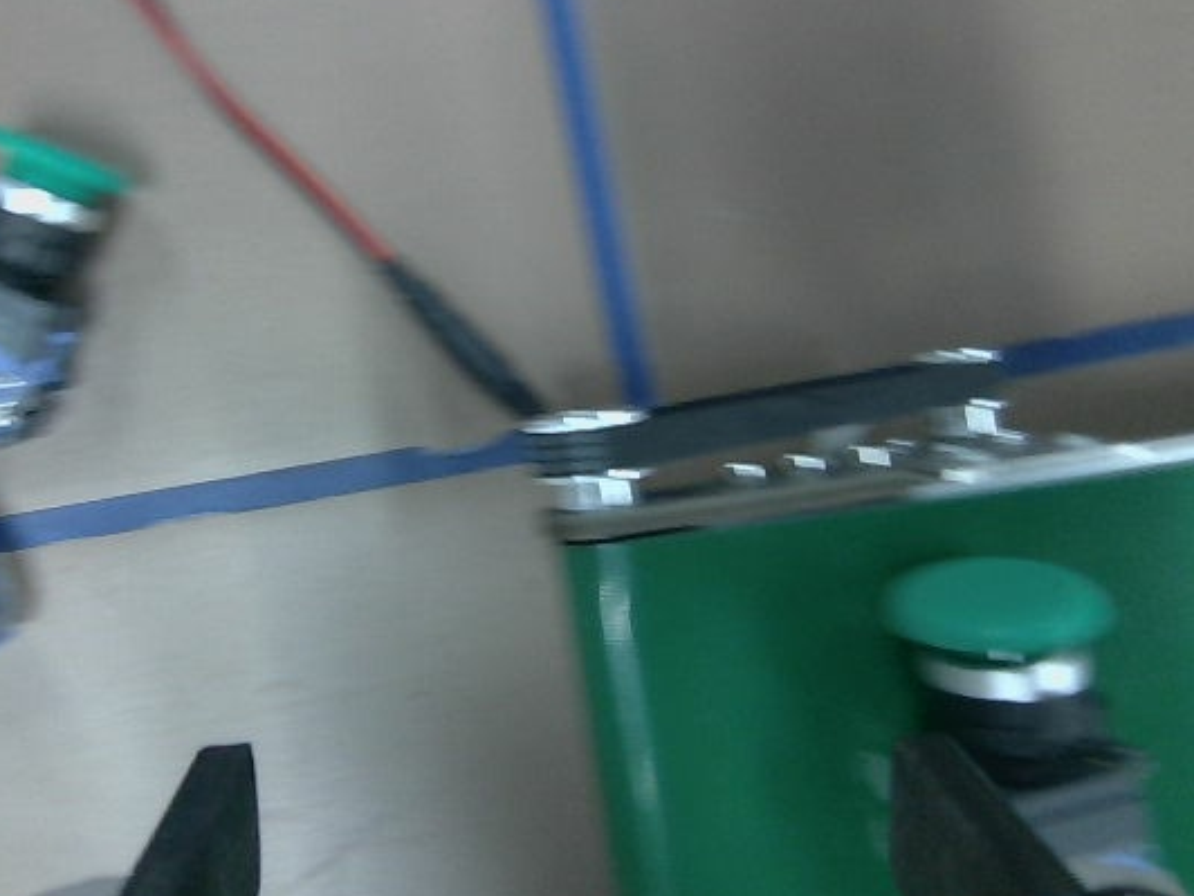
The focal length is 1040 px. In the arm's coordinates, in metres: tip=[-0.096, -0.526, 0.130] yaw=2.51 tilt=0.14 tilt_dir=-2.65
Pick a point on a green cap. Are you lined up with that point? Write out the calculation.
Green cap: pixel (1024, 609)
Spot straight below the gripper: (503, 598)
Offset right in the picture ≈ 0.107 m
Offset up in the picture ≈ 0.009 m
Picture right, in the arm's axes = (cos(yaw), sin(yaw)) = (cos(2.51), sin(2.51)) = (-0.807, 0.590)
Picture up, in the arm's axes = (-sin(yaw), cos(yaw)) = (-0.590, -0.807)
Move = offset right × picture right + offset up × picture up = 0.107 × (-0.807, 0.590) + 0.009 × (-0.590, -0.807) = (-0.092, 0.056) m
Goal = tip + move = (-0.096, -0.526) + (-0.092, 0.056) = (-0.188, -0.470) m
Distance to move = √((-0.092)² + 0.056²) = 0.108 m
Lined up (within 0.02 m)? 0.108 ≥ 0.02, so no
